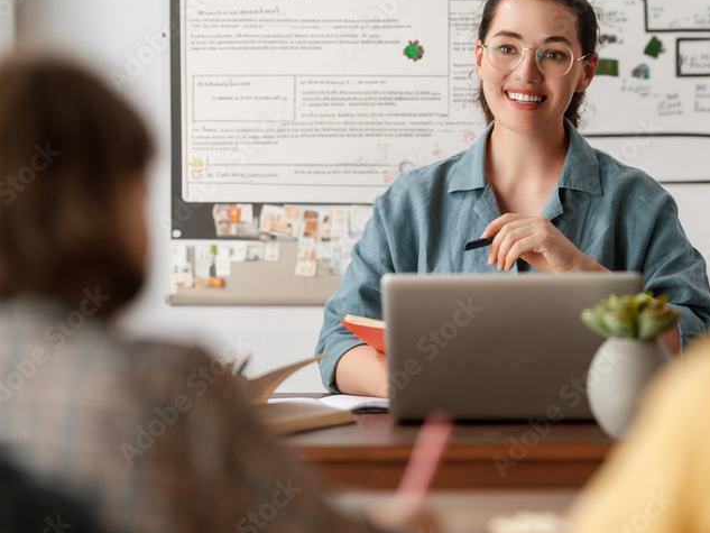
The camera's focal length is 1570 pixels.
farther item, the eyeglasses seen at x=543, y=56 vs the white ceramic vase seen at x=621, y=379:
eyeglasses
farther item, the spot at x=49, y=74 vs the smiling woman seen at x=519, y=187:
smiling woman seen at x=519, y=187
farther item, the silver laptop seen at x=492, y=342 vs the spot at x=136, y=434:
silver laptop seen at x=492, y=342
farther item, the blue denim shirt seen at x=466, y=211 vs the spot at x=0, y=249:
blue denim shirt seen at x=466, y=211
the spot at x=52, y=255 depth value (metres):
1.34
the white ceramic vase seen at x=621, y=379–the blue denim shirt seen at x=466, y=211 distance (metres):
0.66
